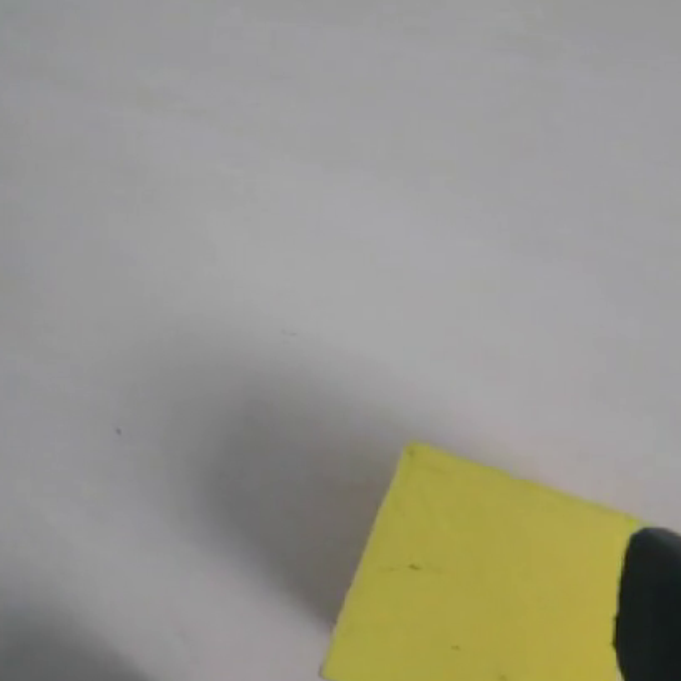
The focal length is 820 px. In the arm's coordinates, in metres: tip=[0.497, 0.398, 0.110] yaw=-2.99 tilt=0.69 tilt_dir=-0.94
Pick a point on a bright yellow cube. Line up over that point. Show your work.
Bright yellow cube: pixel (485, 635)
Going straight down, the gripper lands at: (412, 588)
Gap right in the picture ≈ 0.017 m
Gap up in the picture ≈ -0.010 m
Picture right, in the arm's axes = (cos(yaw), sin(yaw)) = (cos(-2.99), sin(-2.99)) = (-0.989, -0.151)
Picture up, in the arm's axes = (-sin(yaw), cos(yaw)) = (0.151, -0.989)
Move = gap right · picture right + gap up · picture up = 0.017 · (-0.989, -0.151) + (-0.010) · (0.151, -0.989) = (-0.018, 0.007) m
New position = tip + move = (0.497, 0.398) + (-0.018, 0.007) = (0.479, 0.405) m
Length of the move = √((-0.018)² + 0.007²) = 0.019 m
Lined up already (within 0.02 m)? 0.019 < 0.02, so yes
